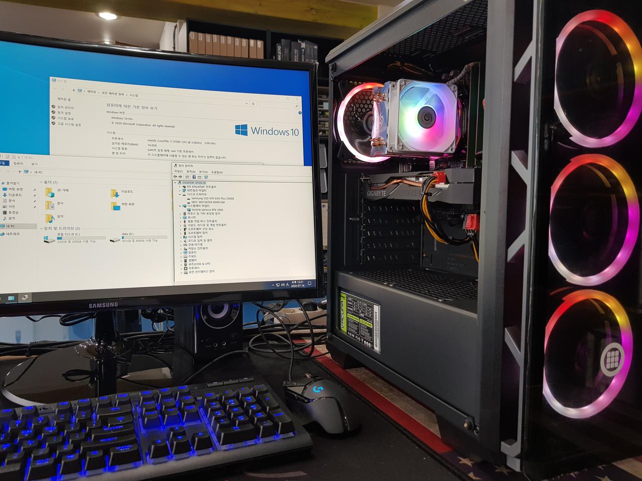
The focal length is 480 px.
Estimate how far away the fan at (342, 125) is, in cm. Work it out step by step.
Endpoints: (360, 84), (367, 163)
Actual size: about 12.2 cm
Size in the image = sqrt((367 - 360)^2 + (163 - 84)^2) = 79 px
Distance from the camera = focal length * actual size / size in the image = 480 * 12.2 / 79 = 74.1 cm
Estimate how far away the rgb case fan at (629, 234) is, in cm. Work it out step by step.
Endpoints: (593, 154), (593, 286)
Actual size: about 12.1 cm
Size in the image = 286 - 154 = 132 px
Distance from the camera = focal length * actual size / size in the image = 480 * 12.1 / 132 = 44.0 cm
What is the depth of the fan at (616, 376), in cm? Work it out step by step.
Endpoints: (587, 289), (587, 418)
Actual size: about 12.1 cm
Size in the image = 418 - 289 = 129 px
Distance from the camera = focal length * actual size / size in the image = 480 * 12.1 / 129 = 45.0 cm
